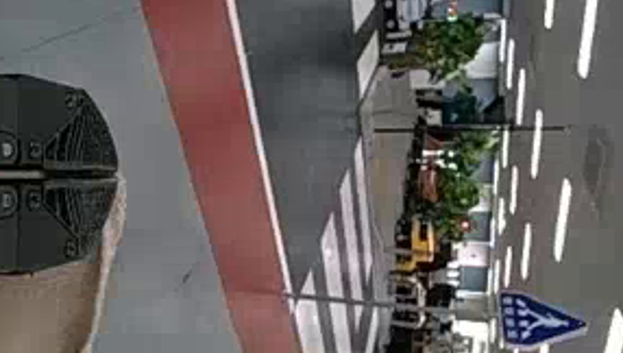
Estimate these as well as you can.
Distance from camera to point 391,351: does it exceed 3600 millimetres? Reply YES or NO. YES
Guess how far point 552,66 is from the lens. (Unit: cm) 744.6 centimetres
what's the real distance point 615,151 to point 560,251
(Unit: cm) 247.0 centimetres
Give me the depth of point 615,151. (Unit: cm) 468.7 centimetres
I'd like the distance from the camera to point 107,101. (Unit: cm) 171.7 centimetres
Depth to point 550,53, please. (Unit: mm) 7597 millimetres
